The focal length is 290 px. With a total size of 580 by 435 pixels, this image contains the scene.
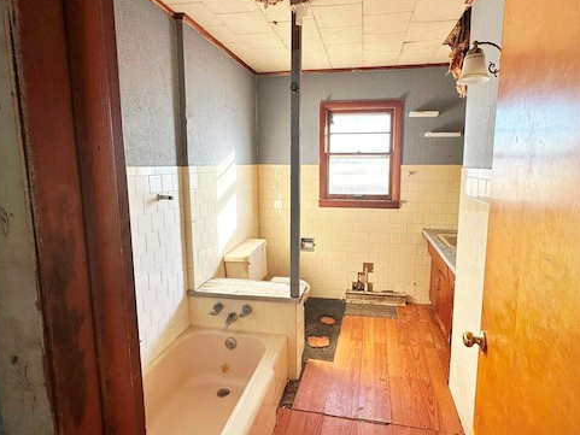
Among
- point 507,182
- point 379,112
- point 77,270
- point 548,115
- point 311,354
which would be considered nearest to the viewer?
point 77,270

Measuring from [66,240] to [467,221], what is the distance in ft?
5.76

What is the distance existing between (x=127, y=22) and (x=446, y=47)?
236 centimetres

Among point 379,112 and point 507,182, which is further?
point 379,112

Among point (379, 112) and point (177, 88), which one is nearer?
point (177, 88)

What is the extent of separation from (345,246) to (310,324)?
2.94ft

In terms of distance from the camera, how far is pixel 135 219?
1684 mm

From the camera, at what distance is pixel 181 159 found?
81.3 inches

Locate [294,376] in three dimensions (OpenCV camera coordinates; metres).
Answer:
(0.05, 1.11, 2.14)

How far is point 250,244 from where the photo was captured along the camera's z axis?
3014mm

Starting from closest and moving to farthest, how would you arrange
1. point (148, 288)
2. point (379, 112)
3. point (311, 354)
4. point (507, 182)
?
point (507, 182), point (148, 288), point (311, 354), point (379, 112)

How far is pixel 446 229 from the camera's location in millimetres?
2898

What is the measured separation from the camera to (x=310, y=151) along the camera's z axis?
315cm

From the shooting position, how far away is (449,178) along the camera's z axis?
112 inches

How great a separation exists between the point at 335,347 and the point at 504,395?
1803 mm

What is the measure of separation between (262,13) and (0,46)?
6.48 ft

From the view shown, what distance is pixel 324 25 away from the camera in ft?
6.64

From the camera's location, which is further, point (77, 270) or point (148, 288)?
point (148, 288)

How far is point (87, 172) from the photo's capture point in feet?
1.25

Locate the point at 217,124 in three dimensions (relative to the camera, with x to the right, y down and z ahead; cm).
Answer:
(-58, -77, 244)

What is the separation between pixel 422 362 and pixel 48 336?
2491 millimetres

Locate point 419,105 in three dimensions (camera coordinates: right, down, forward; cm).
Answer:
(132, -114, 282)

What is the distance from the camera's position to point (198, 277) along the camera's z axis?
228cm
